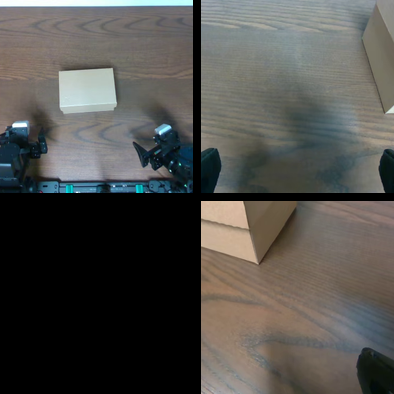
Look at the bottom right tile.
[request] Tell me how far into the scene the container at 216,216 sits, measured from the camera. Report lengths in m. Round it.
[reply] 0.20 metres
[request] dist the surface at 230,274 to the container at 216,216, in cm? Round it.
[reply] 8 centimetres
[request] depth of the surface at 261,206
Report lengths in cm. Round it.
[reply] 20 centimetres
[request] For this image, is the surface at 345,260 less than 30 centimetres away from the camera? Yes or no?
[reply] yes
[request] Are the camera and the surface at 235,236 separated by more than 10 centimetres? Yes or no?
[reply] yes
